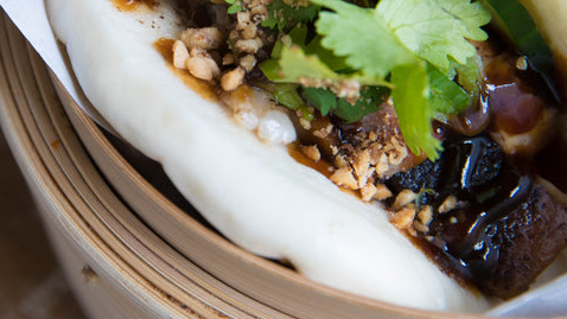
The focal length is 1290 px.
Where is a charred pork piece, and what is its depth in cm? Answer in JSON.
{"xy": [485, 216], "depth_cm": 21.1}
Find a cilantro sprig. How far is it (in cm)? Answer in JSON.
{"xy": [389, 50], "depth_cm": 19.4}
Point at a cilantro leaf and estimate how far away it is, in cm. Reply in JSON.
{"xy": [433, 21], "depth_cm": 20.3}
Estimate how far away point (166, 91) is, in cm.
20.6
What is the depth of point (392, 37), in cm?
19.6
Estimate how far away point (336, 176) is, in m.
0.210
